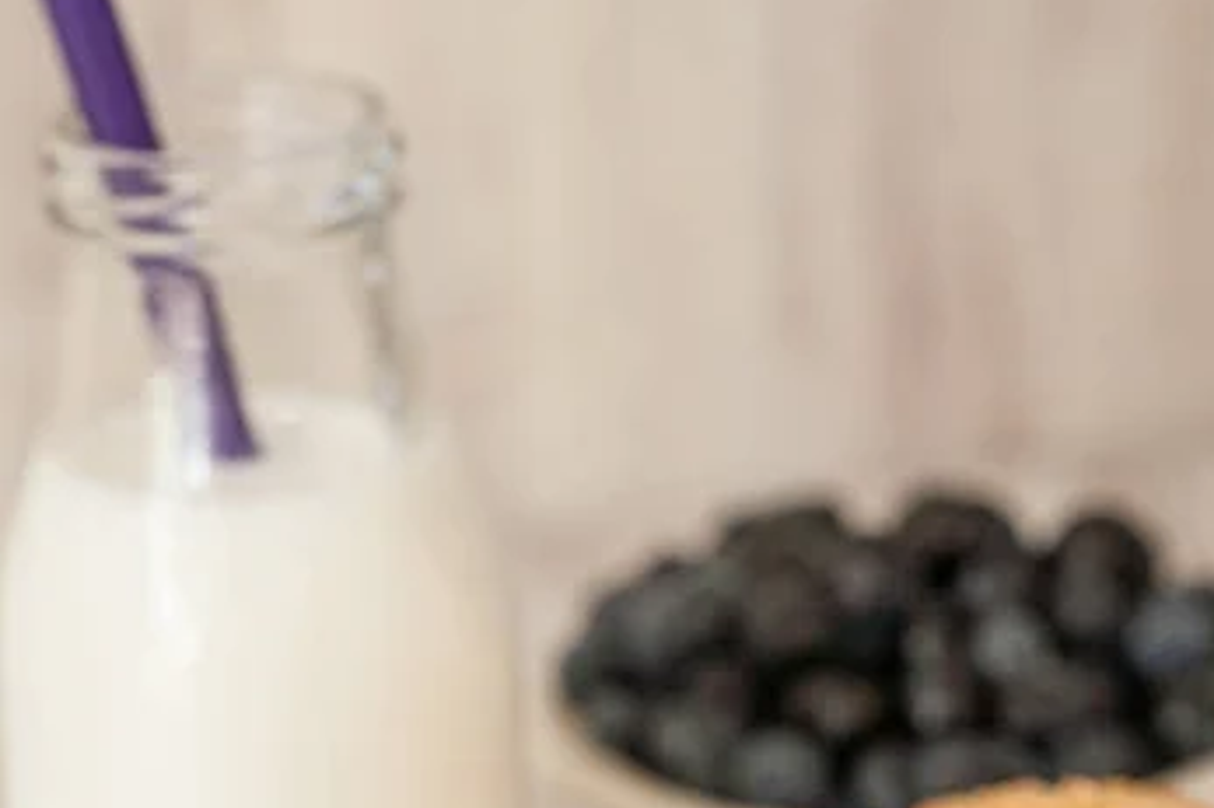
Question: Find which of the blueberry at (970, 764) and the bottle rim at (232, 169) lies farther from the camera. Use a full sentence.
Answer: Of the blueberry at (970, 764) and the bottle rim at (232, 169), the more distant from the viewpoint is the blueberry.

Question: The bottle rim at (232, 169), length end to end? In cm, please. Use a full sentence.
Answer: The object referred to as the bottle rim at (232, 169) is roughly 4.1 centimetres long.

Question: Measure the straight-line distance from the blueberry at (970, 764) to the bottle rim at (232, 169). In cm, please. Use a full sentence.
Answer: As the crow flies, the blueberry at (970, 764) to the bottle rim at (232, 169) is 14.1 centimetres.

